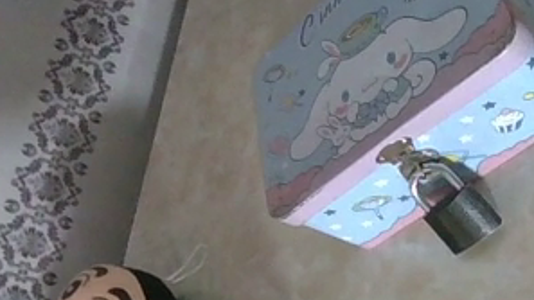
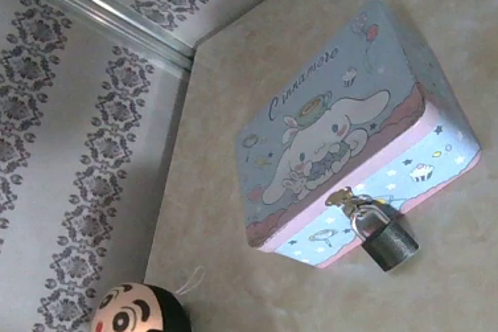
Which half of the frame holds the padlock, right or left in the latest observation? right
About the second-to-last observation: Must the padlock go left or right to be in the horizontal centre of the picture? left
